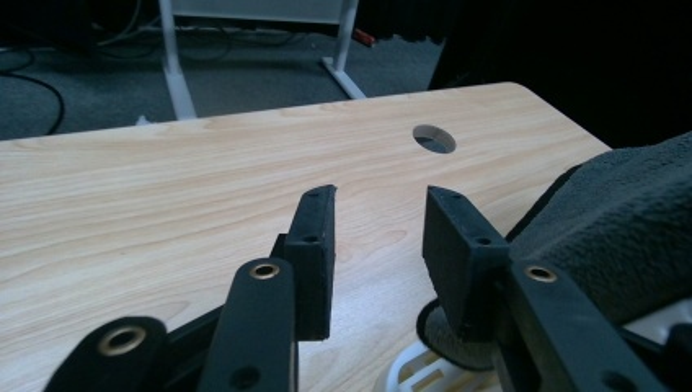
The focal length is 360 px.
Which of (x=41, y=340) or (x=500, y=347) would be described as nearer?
(x=500, y=347)

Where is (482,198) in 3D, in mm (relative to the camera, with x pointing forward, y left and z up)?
(334, -128, -2)

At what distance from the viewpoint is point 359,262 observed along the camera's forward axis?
0.255m

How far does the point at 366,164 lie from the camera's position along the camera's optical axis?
33.1 centimetres

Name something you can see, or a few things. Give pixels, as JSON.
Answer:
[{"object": "cloth", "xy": [621, 221]}]

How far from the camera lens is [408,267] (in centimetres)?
26.1

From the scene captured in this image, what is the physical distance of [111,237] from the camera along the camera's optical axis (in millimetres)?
226

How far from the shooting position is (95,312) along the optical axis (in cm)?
19.3

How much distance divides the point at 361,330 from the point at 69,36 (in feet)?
4.664

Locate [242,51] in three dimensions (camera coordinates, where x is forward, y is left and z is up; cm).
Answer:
(168.1, 49.6, 69.0)

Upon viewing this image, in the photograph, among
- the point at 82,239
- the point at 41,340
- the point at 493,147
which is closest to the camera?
the point at 41,340

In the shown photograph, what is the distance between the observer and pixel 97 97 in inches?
48.96

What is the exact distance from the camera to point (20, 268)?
0.201 meters

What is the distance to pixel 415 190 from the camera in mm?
321

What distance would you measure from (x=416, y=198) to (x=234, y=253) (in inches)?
6.37

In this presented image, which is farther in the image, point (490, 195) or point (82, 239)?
point (490, 195)

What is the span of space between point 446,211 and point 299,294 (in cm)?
4.1

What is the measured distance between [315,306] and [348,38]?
1.685 meters
